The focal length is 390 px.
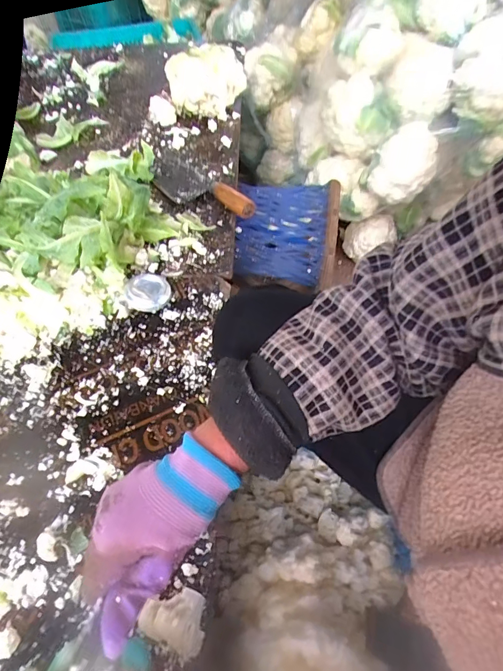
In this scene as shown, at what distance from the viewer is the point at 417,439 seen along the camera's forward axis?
37.7 centimetres

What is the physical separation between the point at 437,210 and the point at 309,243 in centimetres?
47.1

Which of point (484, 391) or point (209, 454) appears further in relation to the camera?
point (209, 454)

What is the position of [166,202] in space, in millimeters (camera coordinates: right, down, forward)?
(-163, -256, 749)

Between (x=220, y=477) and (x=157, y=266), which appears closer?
(x=220, y=477)

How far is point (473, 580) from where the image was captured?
19.2 centimetres

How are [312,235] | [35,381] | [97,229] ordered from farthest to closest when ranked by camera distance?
[312,235], [97,229], [35,381]

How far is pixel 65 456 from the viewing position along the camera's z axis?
43.9cm

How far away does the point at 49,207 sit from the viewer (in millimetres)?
596

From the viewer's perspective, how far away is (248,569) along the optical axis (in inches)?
20.38

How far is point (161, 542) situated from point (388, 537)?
1.281 feet

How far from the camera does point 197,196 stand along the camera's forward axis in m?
0.748

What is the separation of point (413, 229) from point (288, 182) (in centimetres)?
44.4

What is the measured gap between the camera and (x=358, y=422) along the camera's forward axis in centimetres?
35.0

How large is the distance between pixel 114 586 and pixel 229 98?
1.073m

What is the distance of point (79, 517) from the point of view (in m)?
0.403

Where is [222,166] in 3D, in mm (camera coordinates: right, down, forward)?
(-62, -360, 828)

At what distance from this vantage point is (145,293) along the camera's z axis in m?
0.561

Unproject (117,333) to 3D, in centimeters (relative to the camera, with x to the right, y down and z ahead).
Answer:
(-18.6, -0.3, 54.2)

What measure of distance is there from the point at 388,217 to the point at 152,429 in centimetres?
89.0

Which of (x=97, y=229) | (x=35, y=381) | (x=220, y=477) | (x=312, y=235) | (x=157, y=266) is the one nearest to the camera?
(x=220, y=477)

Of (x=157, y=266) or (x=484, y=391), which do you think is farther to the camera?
(x=157, y=266)

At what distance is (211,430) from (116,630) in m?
0.146
